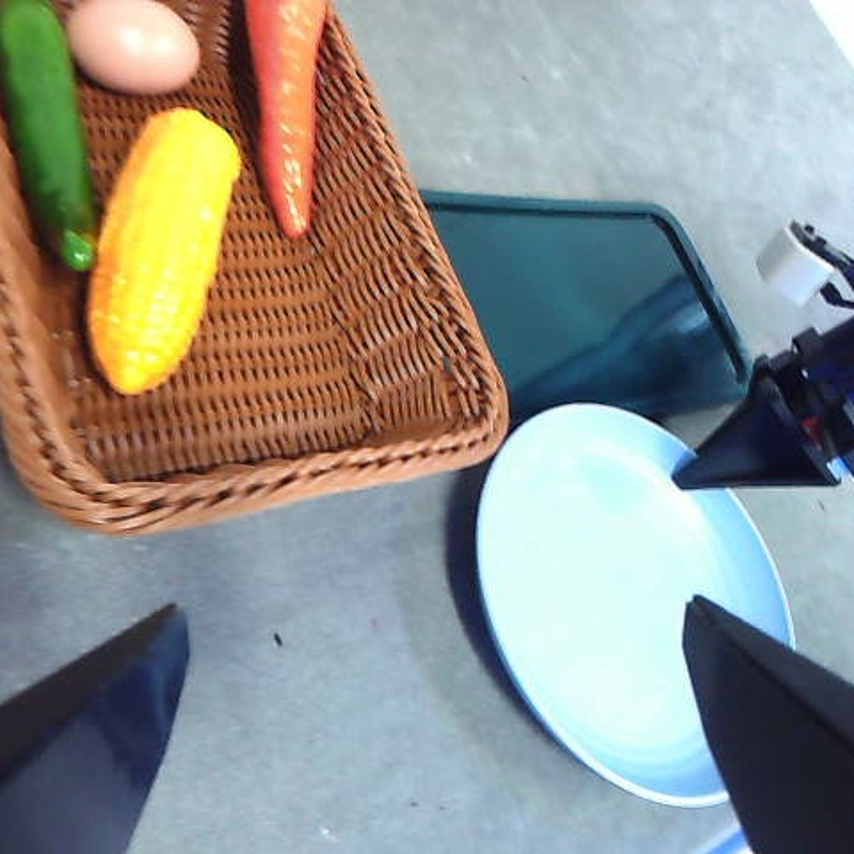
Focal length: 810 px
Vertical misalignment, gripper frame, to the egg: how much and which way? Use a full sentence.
In gripper coordinates, the vertical delta from the gripper's pointing axis to the egg is 0.106 metres up.

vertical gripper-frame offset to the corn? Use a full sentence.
Looking through the wrist camera, the vertical separation between the gripper's forward line and the corn is 0.027 metres up.

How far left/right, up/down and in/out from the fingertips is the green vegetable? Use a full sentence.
To touch the green vegetable, the robot must shift its gripper 0.165 metres left, 0.071 metres up and 0.254 metres forward.

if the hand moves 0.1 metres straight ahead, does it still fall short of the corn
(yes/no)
yes

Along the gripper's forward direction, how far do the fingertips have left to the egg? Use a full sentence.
The forward distance from the fingertips along the approach axis to the egg is 0.307 metres.

